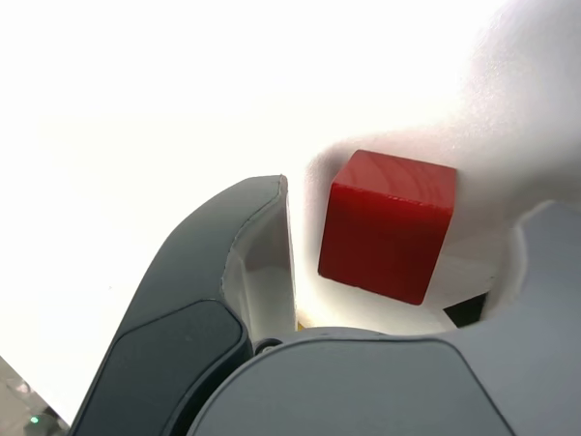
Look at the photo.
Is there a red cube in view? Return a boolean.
True

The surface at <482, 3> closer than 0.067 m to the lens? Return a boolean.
False

